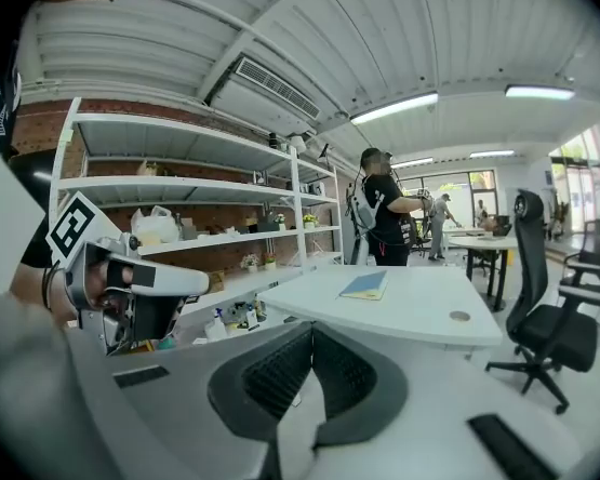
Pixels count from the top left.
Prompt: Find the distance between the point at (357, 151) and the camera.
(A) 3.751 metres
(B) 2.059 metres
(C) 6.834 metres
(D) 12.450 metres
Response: A

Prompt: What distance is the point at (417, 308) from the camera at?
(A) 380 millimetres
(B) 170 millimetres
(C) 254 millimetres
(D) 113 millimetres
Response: A

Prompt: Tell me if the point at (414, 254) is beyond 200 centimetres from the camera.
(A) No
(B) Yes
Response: B

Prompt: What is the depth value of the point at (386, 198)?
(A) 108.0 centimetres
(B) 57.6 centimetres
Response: A

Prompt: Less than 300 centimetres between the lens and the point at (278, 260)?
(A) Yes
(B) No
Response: A

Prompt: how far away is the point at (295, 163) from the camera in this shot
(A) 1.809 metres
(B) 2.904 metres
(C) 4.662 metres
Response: A

